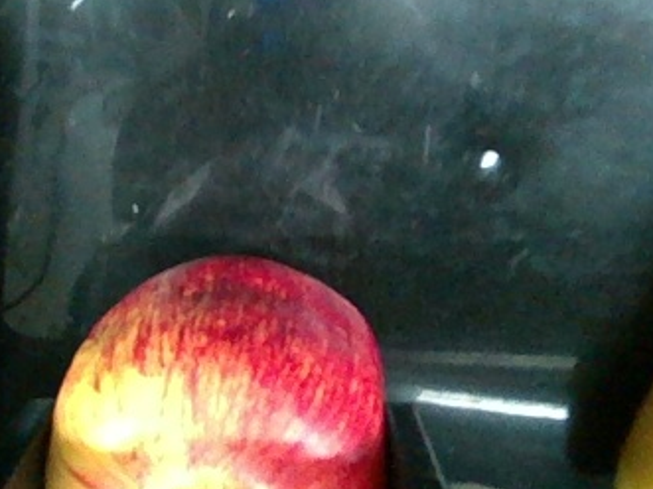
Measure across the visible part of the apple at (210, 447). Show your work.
True size ~ 6.1 cm
Edges: (50, 447), (383, 447)
Apparent size = 383 - 50 = 333 px
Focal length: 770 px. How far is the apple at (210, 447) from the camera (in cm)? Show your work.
Distance from the camera = focal length * true size / apparent size = 770 * 6.1 / 333 = 14.1 cm
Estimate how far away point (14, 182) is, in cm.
19.8
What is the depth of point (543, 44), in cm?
18.2
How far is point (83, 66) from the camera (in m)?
0.189
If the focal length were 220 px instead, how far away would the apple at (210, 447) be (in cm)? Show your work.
Distance from the camera = focal length * true size / apparent size = 220 * 6.1 / 333 = 4.0 cm
